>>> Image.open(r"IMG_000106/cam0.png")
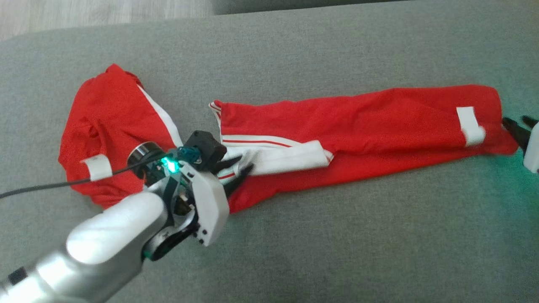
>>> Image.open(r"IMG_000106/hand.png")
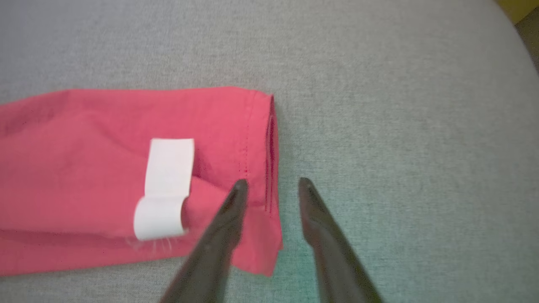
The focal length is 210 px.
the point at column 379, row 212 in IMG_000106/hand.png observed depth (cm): 14.1
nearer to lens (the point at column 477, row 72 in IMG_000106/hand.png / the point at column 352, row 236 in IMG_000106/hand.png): point at column 352, row 236 in IMG_000106/hand.png
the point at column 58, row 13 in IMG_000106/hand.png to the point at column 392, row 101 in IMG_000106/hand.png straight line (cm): 34.3
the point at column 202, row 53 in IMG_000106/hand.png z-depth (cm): 17.5
